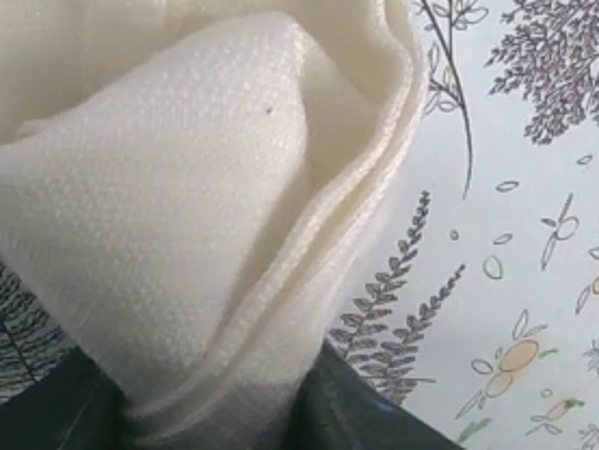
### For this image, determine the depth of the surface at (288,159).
roughly 10.3 cm

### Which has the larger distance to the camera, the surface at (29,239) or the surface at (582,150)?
the surface at (582,150)

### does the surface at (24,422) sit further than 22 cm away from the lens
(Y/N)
N

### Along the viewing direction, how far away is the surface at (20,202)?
roughly 9.3 cm

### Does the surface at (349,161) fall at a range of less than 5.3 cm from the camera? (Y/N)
N

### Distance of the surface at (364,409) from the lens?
roughly 9.9 cm

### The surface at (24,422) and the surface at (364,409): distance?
roughly 3.9 cm

